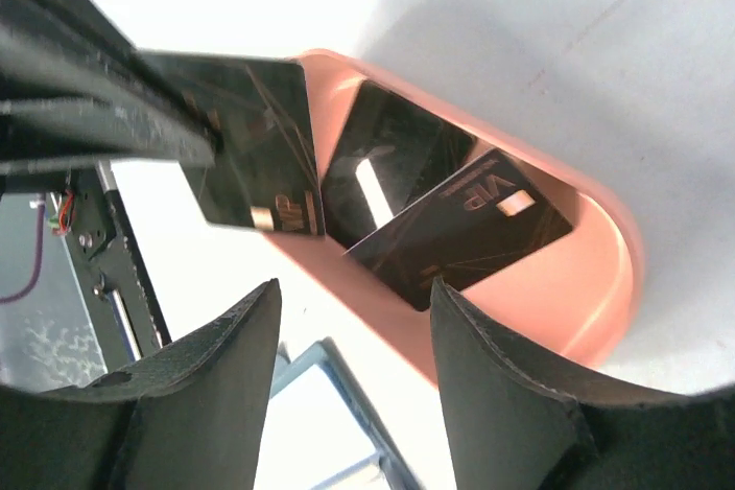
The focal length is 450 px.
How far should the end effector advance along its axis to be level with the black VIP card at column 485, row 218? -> about 5.5 centimeters
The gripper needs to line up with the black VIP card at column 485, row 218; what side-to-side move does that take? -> right: 6.0 centimeters
